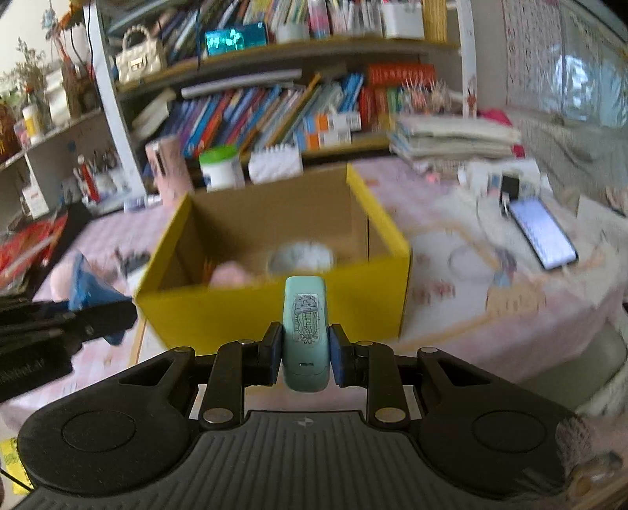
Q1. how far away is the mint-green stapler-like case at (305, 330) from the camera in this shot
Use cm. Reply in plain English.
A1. That's 13.0 cm.

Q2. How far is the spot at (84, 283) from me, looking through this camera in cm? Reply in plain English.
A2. I'd say 13.2 cm.

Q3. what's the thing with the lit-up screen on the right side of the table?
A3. a phone

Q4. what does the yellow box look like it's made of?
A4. it looks like it's made of cardboard.

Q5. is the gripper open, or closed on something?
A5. closed on something

